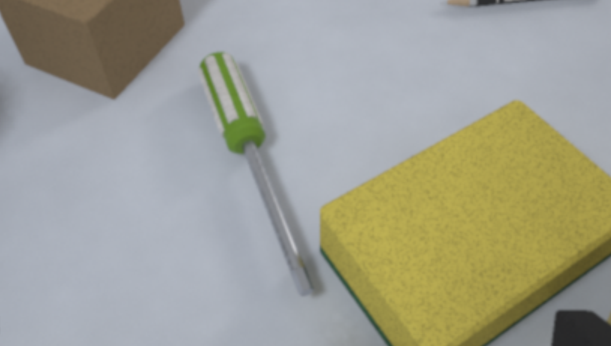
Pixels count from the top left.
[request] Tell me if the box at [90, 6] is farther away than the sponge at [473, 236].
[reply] yes
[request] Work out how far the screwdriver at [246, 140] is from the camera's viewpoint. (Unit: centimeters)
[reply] 30.7 cm
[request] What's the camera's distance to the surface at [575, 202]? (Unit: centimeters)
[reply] 25.9 cm
